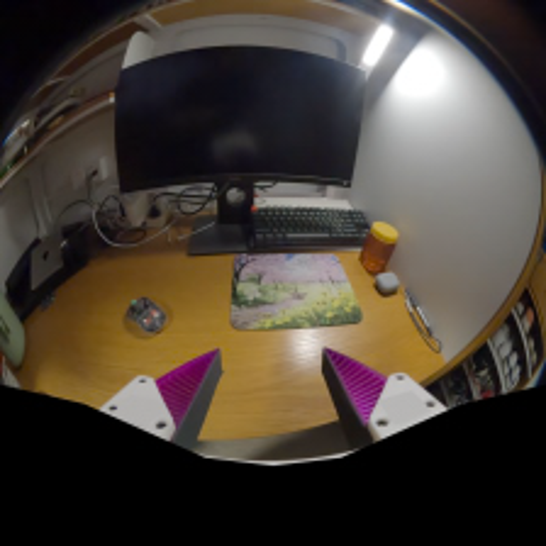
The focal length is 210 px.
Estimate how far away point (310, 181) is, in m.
0.452
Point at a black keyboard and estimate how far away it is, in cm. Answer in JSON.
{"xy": [308, 225], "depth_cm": 55.0}
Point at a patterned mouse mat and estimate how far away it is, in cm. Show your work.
Position in the image: (296, 291)
Edge pixels: (232, 292), (354, 292)
Apparent span = 354 - 232 = 122 px
Real span: about 27.0 cm
Distance from the camera = focal length * real span / apparent span = 210 * 27.0 / 122 = 46.5 cm
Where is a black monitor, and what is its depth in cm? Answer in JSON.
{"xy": [237, 115], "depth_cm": 33.0}
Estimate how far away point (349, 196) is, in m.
0.690
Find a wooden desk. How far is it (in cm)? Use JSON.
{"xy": [147, 366], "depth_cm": 29.0}
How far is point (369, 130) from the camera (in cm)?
49.8
